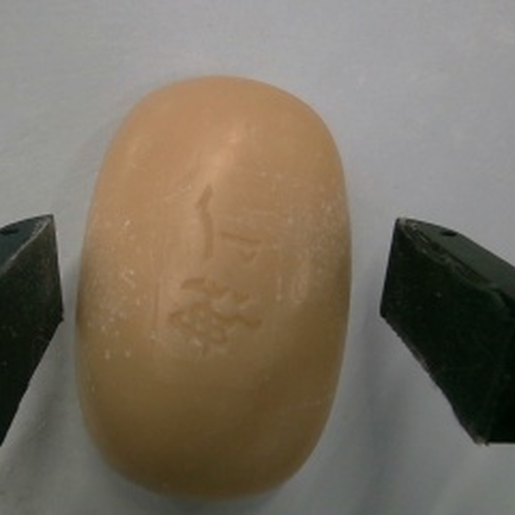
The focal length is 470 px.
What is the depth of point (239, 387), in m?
0.080
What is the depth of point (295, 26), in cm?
12.9
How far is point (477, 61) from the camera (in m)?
0.133
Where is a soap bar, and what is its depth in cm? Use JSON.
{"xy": [217, 265], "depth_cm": 8.2}
